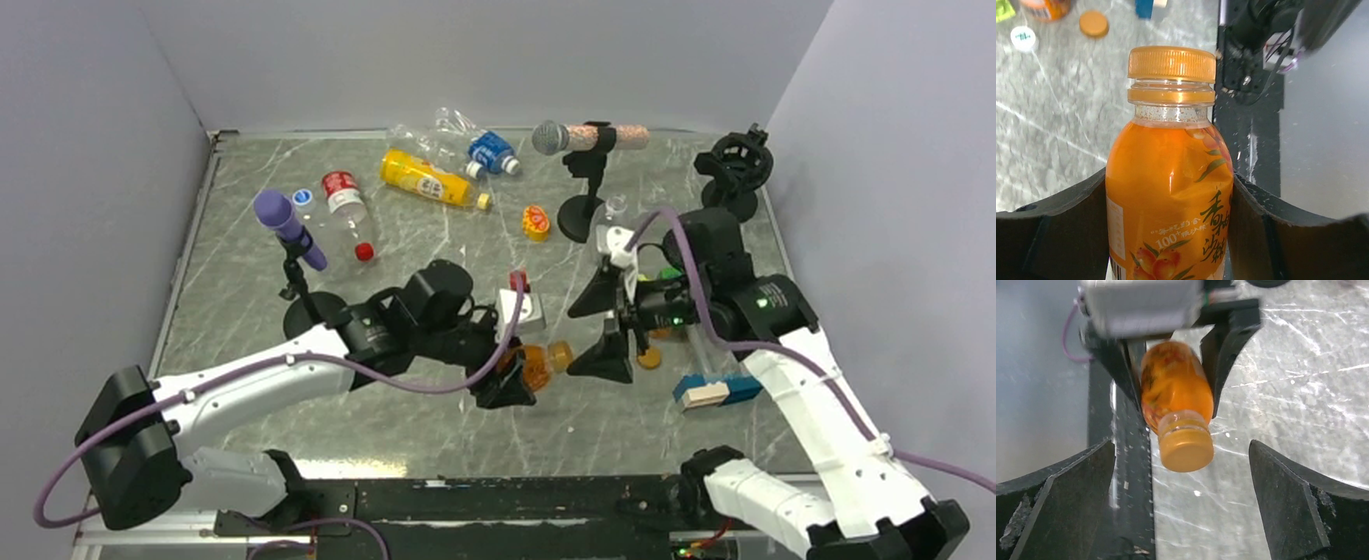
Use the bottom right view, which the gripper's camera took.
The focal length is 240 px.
[request] Is the surface at (x=1255, y=483) at a shallower depth than the surface at (x=1074, y=363)? Return a boolean.
[reply] True
[request] For the cap located at (x=1185, y=449) and the surface at (x=1106, y=374), which is farther from the camera?
[reply] The surface at (x=1106, y=374)
[request] Less than 4 in between the lens and the surface at (x=1020, y=498)? Return a boolean.
[reply] True
[request] distance the surface at (x=1222, y=503) and the cap located at (x=1185, y=449)
(Unit: inches) No need to be exact.
[reply] 10 in
[request] How far apart, point to point, are the surface at (x=1074, y=363) and the surface at (x=1255, y=483)? (Unit: inches) No need to be exact.
[reply] 19 in
